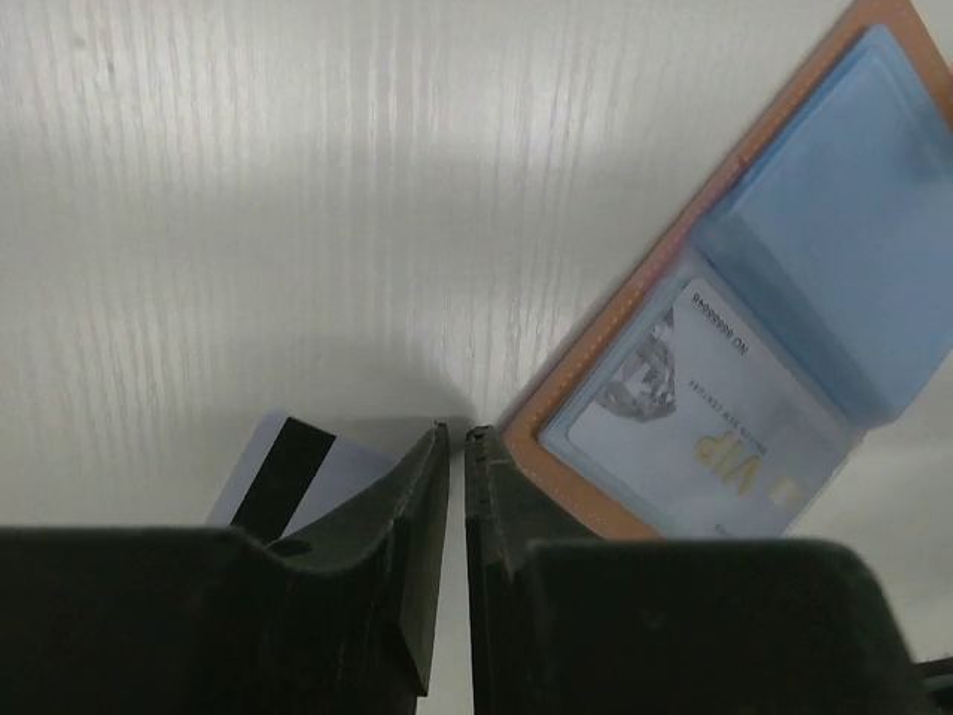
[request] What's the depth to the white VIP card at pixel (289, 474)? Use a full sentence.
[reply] By my estimate, the white VIP card at pixel (289, 474) is 14.3 centimeters from the camera.
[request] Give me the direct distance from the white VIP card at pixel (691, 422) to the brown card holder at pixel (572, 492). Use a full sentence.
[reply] Going straight from the white VIP card at pixel (691, 422) to the brown card holder at pixel (572, 492) covers 3.8 centimeters.
